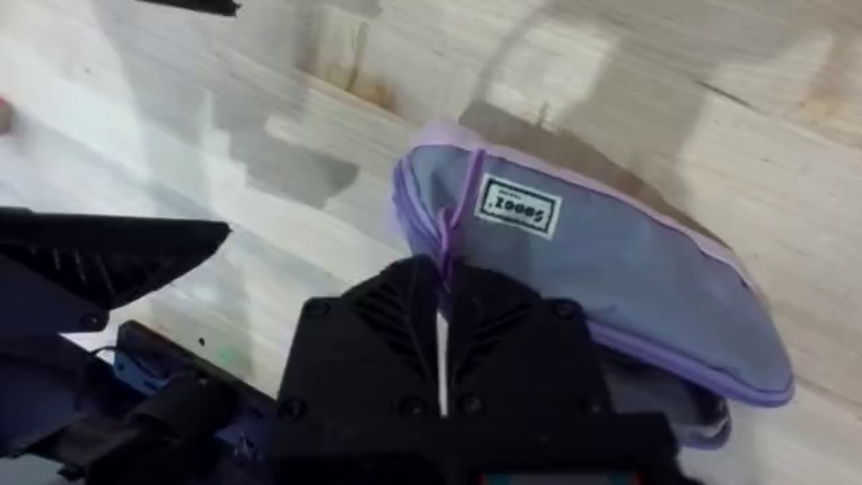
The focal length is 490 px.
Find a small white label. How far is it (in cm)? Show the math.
Location: (513, 204)
Opposite edges: (479, 194), (558, 218)
Size in the image = √((558 − 479)² + (218 − 194)²) = 83 px
True size ≈ 3.6 cm
Distance from the camera = focal length × true size ÷ size in the image = 490 × 3.6 ÷ 83 = 21.3 cm
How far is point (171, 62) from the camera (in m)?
0.368
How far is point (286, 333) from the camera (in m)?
0.422
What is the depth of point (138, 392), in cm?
48.7
